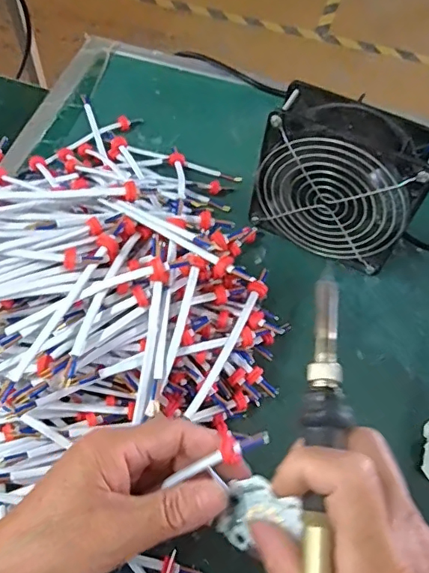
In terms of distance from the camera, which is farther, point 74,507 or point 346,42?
point 346,42

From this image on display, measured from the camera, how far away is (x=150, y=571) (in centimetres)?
30.1

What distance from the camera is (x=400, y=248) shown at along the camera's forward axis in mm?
459

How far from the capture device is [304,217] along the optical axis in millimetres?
422

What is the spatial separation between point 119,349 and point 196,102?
1.044ft

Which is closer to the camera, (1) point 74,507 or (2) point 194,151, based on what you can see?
(1) point 74,507

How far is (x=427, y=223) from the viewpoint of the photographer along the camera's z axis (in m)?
0.469

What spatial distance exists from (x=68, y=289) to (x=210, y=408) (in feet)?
0.410

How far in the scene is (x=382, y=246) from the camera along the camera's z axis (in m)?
0.405

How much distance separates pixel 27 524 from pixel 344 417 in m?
0.151

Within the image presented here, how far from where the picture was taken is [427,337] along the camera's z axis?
414 millimetres

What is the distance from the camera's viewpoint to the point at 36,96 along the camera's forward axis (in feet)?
1.747

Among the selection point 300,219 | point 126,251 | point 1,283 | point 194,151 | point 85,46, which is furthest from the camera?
point 85,46

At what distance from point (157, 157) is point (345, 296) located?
0.213m

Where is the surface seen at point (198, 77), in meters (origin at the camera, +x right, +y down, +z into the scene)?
(-0.019, -0.221, 0.566)

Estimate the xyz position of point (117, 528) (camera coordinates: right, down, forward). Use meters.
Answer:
(-0.044, 0.110, 0.227)

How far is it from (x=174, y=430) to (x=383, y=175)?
0.738ft

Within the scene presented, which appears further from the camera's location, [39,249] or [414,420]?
[414,420]

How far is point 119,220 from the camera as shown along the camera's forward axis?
0.338 meters

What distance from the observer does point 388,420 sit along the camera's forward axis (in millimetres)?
371

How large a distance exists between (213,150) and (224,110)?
0.051 metres

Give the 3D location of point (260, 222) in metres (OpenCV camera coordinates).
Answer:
(0.040, -0.055, 0.459)

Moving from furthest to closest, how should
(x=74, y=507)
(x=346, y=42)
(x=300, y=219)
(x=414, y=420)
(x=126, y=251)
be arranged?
(x=346, y=42) → (x=300, y=219) → (x=414, y=420) → (x=126, y=251) → (x=74, y=507)
